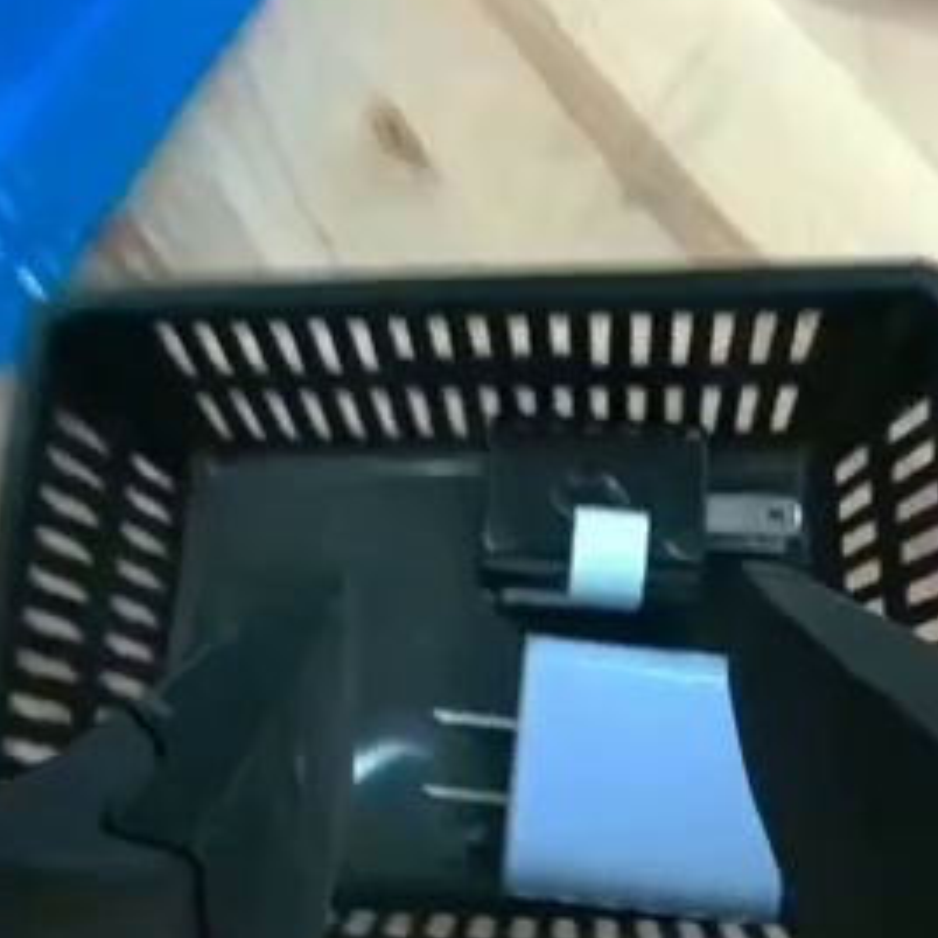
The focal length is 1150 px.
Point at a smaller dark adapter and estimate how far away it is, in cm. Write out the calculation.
Location: (593, 516)
Opposite edges: (488, 521), (705, 521)
Span in the image = 705 - 488 = 217 px
Physical span ≈ 3.6 cm
Depth = focal length * physical span / span in the image = 1150 * 3.6 / 217 = 19.1 cm
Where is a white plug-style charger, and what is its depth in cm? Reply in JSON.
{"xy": [621, 768], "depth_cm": 18.3}
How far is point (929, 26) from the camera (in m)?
0.259
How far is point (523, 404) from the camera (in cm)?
21.4
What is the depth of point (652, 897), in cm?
17.8
